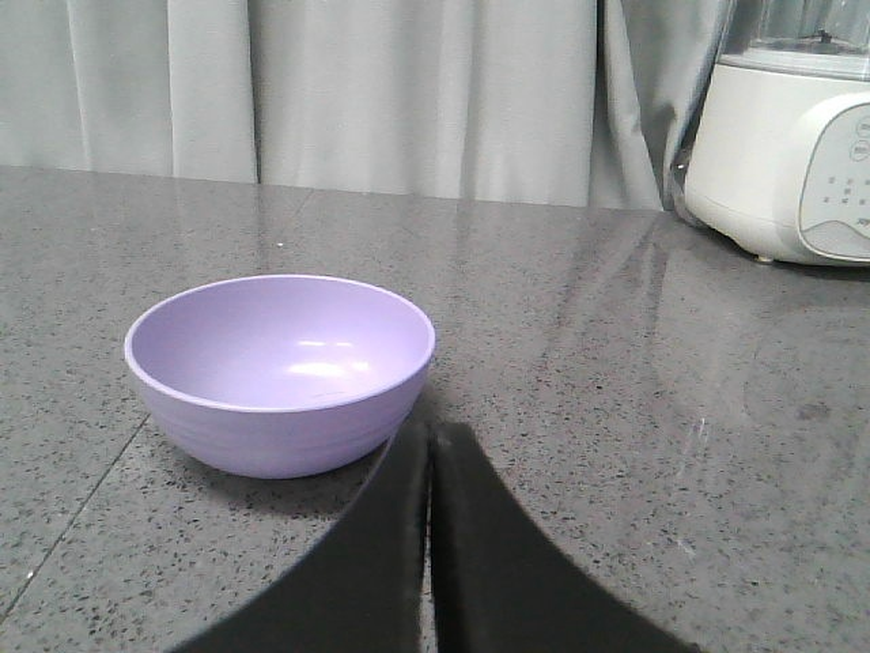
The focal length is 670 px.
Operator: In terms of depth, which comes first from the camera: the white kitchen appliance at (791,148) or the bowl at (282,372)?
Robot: bowl
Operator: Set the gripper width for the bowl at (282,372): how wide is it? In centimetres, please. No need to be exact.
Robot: 11
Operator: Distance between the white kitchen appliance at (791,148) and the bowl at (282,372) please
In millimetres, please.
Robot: 459
